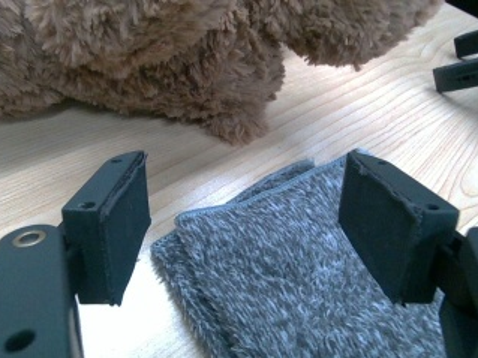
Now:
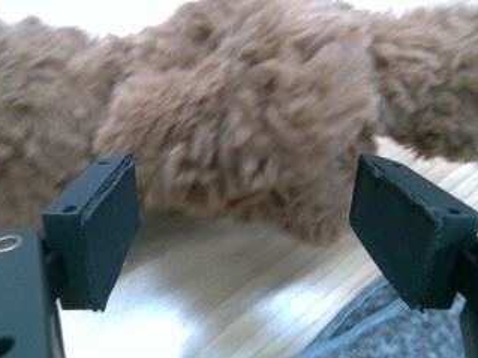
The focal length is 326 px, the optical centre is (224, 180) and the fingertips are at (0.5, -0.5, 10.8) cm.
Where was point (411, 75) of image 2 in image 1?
out of view
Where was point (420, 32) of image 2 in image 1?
out of view
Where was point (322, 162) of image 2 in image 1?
[224, 51]
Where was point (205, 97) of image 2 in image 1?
out of view
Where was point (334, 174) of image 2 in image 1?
[239, 65]
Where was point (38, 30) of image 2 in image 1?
out of view
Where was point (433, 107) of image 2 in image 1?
[316, 8]
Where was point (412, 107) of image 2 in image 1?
[300, 7]
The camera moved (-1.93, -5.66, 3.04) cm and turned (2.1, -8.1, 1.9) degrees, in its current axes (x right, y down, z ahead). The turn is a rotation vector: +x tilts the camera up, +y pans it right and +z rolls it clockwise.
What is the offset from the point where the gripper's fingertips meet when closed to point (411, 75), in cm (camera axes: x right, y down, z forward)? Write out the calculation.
Same point in image 1: out of view, so can't triangulate
Estimated depth ≈ 14.5 cm
Right of the camera = (x - centre x) × depth / focal length = (411 - 224) × 14.5 / 326 = 8.3 cm
Down from the camera = (y - centre y) × depth / focal length = (75 - 180) × 14.5 / 326 = -4.7 cm
From the fingertips = (right, down, depth) - fingertips = (8.3, -4.7, 14.5) - (0.5, -0.5, 10.8) = (7.8, -4.2, 3.7) cm
Would closing now pinch that exact spot? no
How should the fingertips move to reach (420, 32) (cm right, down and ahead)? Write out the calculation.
Same point in image 1: out of view, so can't triangulate
Estimated depth ≈ 14.8 cm
Right of the camera = (x - centre x) × depth / focal length = (420 - 224) × 14.8 / 326 = 8.9 cm
Down from the camera = (y - centre y) × depth / focal length = (32 - 180) × 14.8 / 326 = -6.7 cm
From the fingertips = (right, down, depth) - fingertips = (8.9, -6.7, 14.8) - (0.5, -0.5, 10.8) = (8.4, -6.2, 4.0) cm
Would closing now pinch that exact spot? no
